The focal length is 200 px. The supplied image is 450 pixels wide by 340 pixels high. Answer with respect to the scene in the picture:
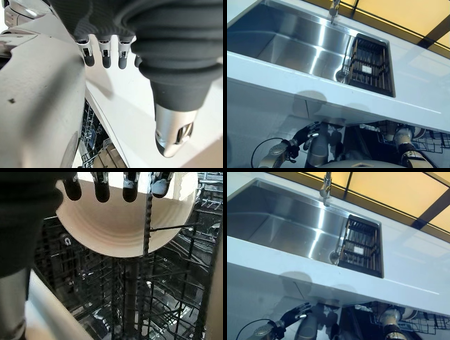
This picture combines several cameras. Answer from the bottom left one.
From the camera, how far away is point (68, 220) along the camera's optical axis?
315mm

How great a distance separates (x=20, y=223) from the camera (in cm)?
5.6

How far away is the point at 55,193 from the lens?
2.43 inches

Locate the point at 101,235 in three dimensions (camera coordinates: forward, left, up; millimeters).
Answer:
(324, 16, 34)

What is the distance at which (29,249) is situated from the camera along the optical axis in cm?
6.5

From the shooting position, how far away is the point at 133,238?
0.313 metres

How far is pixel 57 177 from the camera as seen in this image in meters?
0.059

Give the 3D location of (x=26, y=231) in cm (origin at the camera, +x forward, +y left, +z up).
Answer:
(6.0, 2.6, 0.8)

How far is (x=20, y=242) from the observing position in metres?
0.060

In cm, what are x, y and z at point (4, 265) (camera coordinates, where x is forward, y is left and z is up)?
(6.1, 3.4, -0.3)

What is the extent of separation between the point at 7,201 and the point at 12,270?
0.077 feet

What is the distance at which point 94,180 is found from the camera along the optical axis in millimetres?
165

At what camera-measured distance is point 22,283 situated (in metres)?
0.070
